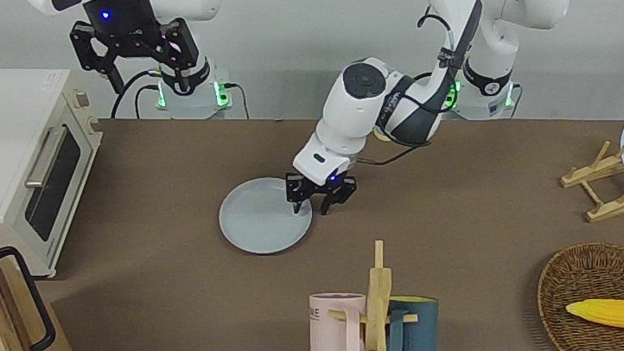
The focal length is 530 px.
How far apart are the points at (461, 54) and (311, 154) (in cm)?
29.4
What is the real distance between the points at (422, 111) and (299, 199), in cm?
30.4
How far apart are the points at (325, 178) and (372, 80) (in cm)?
17.9
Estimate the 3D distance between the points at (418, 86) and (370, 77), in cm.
11.6
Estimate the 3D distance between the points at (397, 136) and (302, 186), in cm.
22.9
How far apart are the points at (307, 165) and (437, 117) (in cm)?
23.5
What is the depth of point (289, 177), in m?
0.994
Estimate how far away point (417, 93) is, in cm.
88.2
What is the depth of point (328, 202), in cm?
105.8
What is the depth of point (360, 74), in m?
0.818
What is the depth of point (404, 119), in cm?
88.2
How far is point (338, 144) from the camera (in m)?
0.880
